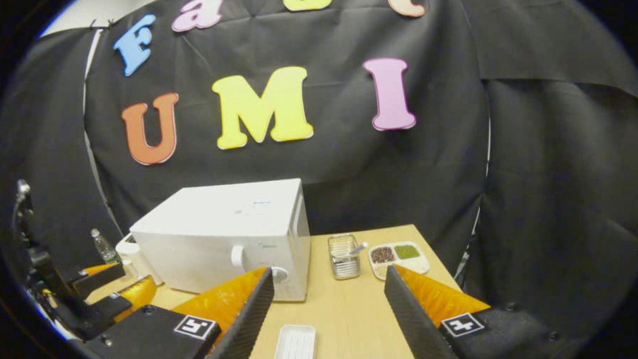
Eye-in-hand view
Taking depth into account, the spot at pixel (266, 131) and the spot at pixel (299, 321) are 68 cm apart.
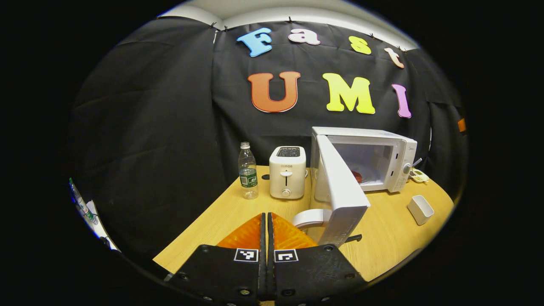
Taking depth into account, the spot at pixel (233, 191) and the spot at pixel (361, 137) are 49 cm apart.
